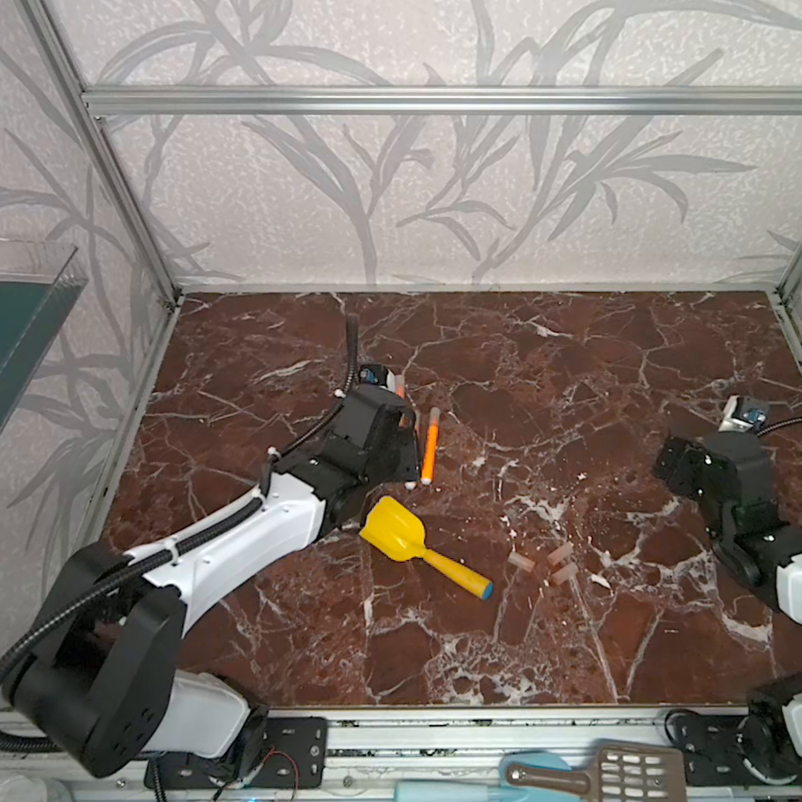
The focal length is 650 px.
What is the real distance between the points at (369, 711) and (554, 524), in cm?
34.4
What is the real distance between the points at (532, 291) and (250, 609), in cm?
72.6
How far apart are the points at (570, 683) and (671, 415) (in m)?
0.450
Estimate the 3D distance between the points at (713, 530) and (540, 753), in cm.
34.3
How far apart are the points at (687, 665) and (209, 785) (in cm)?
58.1
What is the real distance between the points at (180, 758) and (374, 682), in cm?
23.1
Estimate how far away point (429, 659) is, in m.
0.822
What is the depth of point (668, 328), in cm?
118.4
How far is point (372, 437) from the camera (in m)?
0.687
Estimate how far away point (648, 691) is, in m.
0.800
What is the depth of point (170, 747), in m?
0.560
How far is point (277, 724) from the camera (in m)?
0.765
